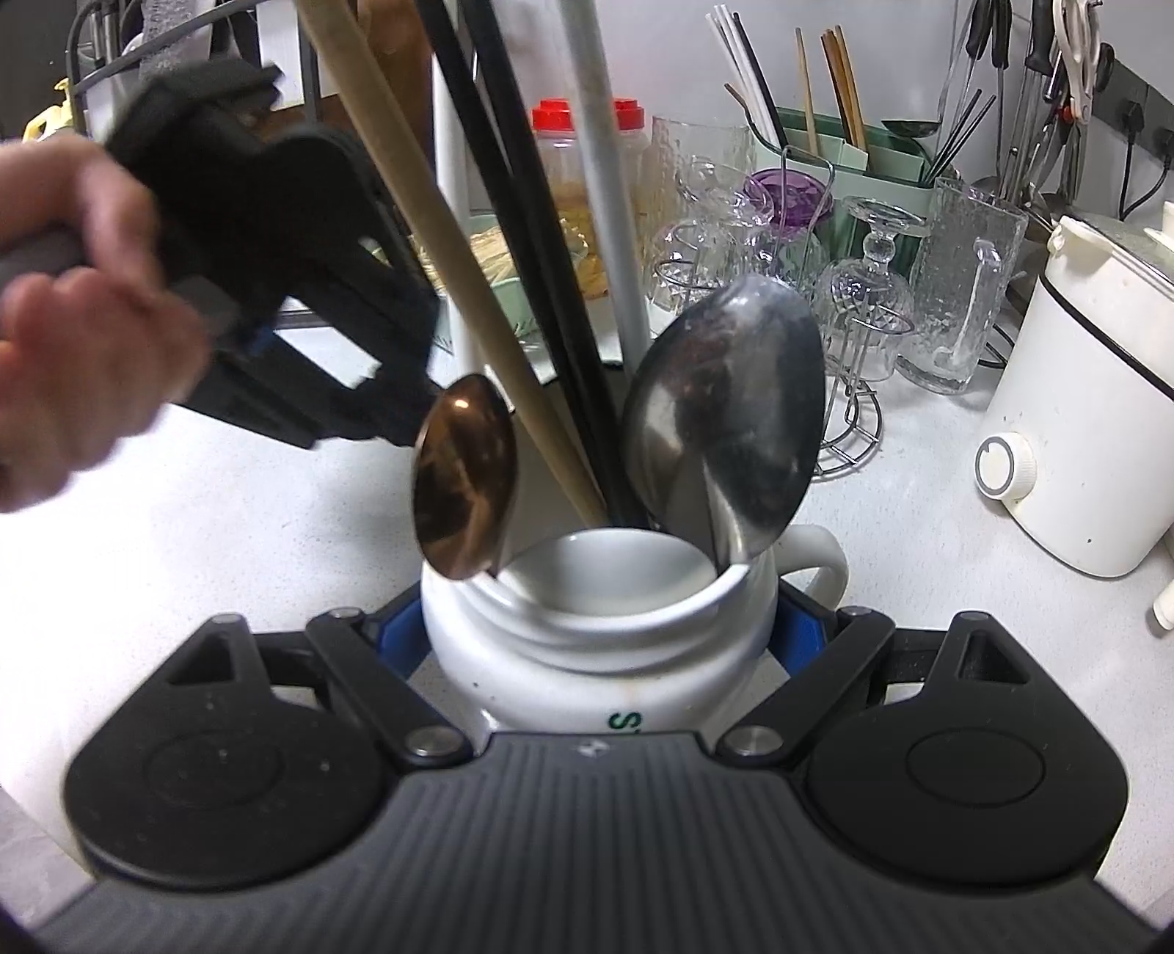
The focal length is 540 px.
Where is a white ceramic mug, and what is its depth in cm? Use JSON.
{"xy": [558, 683], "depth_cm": 8.3}
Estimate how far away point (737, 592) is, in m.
0.088
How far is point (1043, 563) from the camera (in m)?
0.236
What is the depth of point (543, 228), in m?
0.077
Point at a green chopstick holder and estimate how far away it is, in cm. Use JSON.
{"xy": [830, 147], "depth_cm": 37.0}
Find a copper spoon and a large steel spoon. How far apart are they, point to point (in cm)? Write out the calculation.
Copper spoon: at (464, 478), depth ≈ 7.6 cm
Large steel spoon: at (727, 419), depth ≈ 7.9 cm
Difference across the image ≈ 3.9 cm
Depth difference = 7.9 − 7.6 = 0.3 cm
Total distance = √(difference across the image² + depth difference²) = √(3.9² + 0.3²) = 3.9 cm
